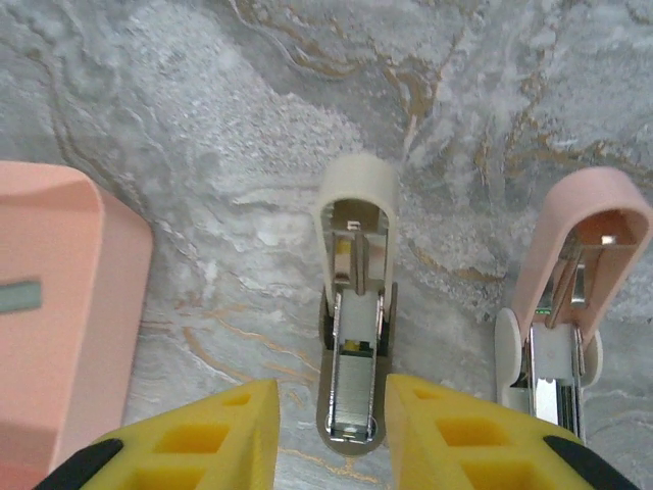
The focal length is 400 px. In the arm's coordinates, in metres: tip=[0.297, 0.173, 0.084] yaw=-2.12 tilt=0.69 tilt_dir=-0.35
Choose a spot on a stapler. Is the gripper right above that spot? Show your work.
Stapler: at (352, 306)
Spot straight below the gripper: (355, 376)
Error right in the picture ~ 0.000 m
Error up in the picture ~ 0.025 m
Picture right, in the arm's axes = (cos(yaw), sin(yaw)) = (cos(-2.12), sin(-2.12)) = (-0.522, -0.853)
Picture up, in the arm's axes = (-sin(yaw), cos(yaw)) = (0.853, -0.522)
Move = error right * picture right + error up * picture up = 0.000 * (-0.522, -0.853) + 0.025 * (0.853, -0.522) = (0.021, -0.013) m
Target = tip + move = (0.297, 0.173) + (0.021, -0.013) = (0.318, 0.160) m
Length of the move = sqrt(0.021**2 + (-0.013)**2) = 0.025 m
Lined up (within 0.02 m)? 0.025 >= 0.02, so no
